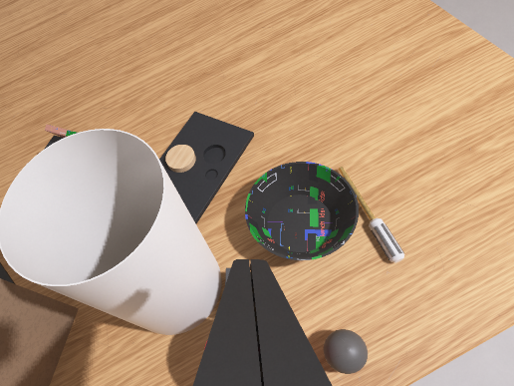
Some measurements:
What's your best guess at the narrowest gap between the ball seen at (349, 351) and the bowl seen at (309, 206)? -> 76 mm
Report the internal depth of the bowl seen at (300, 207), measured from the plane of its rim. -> 40 mm
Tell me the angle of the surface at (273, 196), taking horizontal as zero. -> 58°
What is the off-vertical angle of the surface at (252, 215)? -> 27°
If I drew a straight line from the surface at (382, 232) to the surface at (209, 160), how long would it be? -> 252 mm
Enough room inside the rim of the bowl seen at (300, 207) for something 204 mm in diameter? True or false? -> false
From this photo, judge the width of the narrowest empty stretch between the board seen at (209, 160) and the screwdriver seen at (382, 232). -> 133 mm
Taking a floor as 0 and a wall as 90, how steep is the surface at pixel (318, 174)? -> 64°
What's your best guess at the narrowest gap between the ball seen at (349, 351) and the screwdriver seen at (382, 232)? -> 96 mm
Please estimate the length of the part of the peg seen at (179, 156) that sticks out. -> 10 mm
